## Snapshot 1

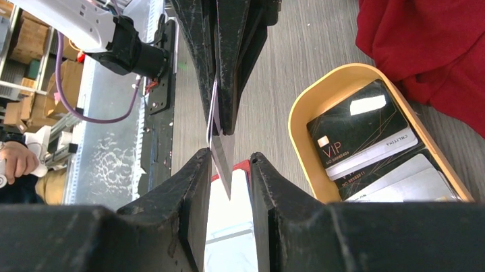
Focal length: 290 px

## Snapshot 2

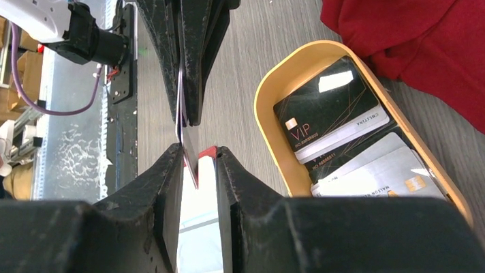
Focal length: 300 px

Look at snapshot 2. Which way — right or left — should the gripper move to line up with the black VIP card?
right
